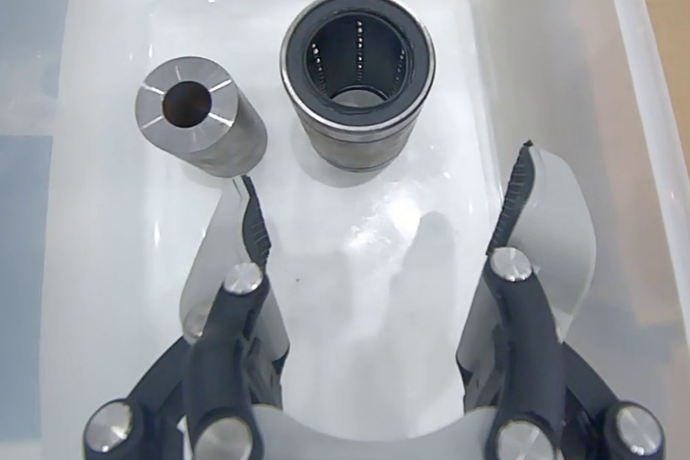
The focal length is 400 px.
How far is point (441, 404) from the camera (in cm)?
17.9
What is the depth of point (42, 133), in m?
0.129
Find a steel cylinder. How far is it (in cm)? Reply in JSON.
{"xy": [198, 112], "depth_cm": 15.5}
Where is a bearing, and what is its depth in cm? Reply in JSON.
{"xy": [358, 78], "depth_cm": 17.5}
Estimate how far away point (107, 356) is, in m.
0.170
